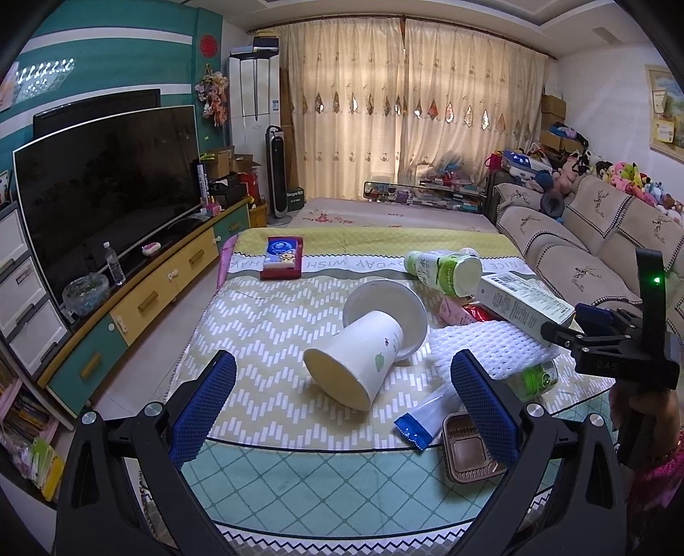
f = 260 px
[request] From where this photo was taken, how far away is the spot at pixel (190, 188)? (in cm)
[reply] 172.8 centimetres
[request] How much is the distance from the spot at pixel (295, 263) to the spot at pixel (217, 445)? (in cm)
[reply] 30.3 centimetres
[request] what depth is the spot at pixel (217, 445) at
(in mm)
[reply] 196 millimetres
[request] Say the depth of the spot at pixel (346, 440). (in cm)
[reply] 21.2 centimetres
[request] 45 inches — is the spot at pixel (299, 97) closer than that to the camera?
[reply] no
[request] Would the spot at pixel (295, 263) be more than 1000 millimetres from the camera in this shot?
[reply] no
